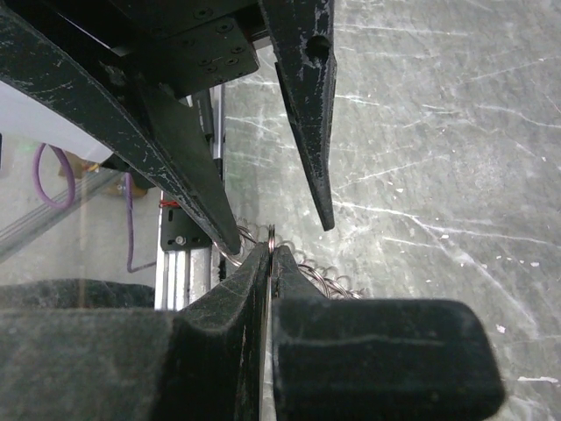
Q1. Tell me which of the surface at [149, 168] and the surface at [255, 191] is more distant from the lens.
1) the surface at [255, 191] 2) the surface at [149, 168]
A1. 1

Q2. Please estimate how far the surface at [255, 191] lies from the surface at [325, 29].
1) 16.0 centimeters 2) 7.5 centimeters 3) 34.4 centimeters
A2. 3

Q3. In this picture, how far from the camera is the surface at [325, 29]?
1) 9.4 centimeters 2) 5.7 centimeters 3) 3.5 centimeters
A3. 1

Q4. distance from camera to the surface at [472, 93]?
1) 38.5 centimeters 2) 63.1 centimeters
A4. 1

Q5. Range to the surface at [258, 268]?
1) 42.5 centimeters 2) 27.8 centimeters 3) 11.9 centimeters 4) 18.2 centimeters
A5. 3

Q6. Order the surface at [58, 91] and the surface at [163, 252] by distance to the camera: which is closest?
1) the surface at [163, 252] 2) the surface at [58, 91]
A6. 2

